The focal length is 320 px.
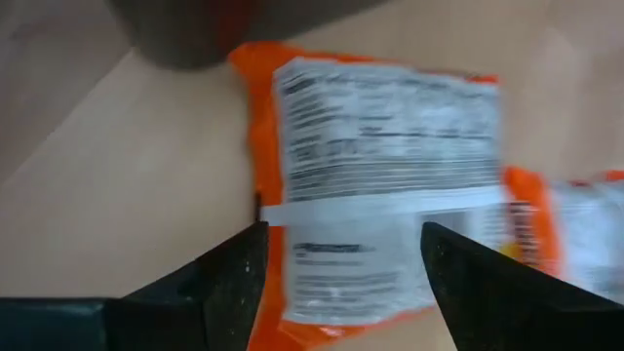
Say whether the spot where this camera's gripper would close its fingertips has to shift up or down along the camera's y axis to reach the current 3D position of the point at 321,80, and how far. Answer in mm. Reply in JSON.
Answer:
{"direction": "up", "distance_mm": 56}

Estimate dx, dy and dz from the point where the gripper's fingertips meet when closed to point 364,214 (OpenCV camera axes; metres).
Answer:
(0.007, -0.007, 0.002)

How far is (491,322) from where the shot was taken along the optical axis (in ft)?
0.23

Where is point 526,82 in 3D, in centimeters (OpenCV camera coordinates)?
(14.7, -6.7, 21.7)

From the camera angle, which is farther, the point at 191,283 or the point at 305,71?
the point at 305,71

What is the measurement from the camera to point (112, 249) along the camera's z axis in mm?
118

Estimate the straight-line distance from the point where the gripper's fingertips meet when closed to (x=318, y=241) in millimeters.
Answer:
12

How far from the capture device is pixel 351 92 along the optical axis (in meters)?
0.12

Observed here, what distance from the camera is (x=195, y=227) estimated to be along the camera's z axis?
129 mm

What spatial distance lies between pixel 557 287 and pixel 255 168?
10.7 cm

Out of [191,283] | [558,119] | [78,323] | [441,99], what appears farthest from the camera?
[558,119]

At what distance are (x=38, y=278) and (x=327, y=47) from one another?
0.513ft

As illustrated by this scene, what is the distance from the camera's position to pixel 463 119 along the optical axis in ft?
0.46

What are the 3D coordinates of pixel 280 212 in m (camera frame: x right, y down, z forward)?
(-0.014, 0.013, 0.125)

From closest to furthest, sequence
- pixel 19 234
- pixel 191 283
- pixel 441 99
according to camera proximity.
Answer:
pixel 191 283, pixel 19 234, pixel 441 99

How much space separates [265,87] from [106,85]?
0.06 m

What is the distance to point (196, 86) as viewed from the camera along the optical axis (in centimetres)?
13.9

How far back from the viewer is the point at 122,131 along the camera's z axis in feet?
0.41

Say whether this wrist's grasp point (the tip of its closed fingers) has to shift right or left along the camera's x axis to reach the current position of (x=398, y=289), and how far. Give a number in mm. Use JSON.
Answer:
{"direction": "right", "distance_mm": 21}

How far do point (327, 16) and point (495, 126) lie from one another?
0.338 ft

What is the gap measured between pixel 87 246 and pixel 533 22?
0.31 metres

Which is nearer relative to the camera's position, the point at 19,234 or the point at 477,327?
the point at 477,327

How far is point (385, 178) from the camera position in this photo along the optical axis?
117mm

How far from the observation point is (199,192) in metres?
0.13

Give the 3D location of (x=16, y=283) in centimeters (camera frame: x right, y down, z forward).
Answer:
(-10.2, 3.6, 10.6)

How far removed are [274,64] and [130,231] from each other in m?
0.09

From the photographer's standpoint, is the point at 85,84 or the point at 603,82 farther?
the point at 603,82
